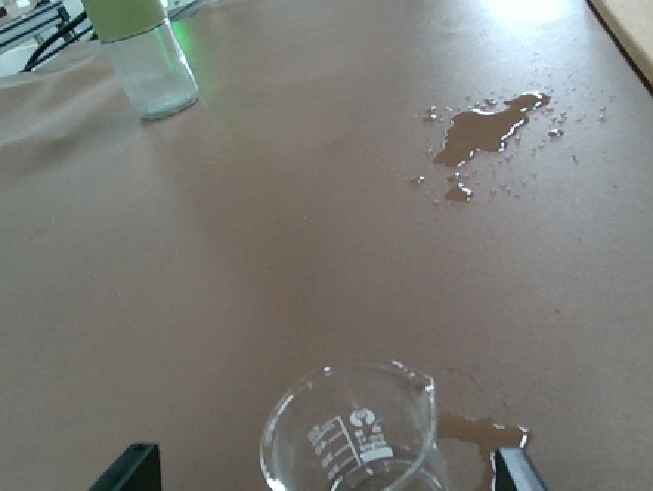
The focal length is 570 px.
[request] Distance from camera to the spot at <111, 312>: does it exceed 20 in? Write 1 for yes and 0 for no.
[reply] 0
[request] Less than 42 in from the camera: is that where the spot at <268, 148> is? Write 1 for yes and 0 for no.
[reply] 1
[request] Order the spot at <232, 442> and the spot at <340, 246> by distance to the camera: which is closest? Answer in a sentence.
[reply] The spot at <232, 442> and the spot at <340, 246> differ in depth, and the closer of them is the spot at <232, 442>.
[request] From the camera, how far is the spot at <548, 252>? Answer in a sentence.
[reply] The camera's distance to the spot at <548, 252> comes out to 10.7 in.
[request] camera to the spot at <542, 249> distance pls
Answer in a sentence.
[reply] The spot at <542, 249> sits 10.9 in from the camera.
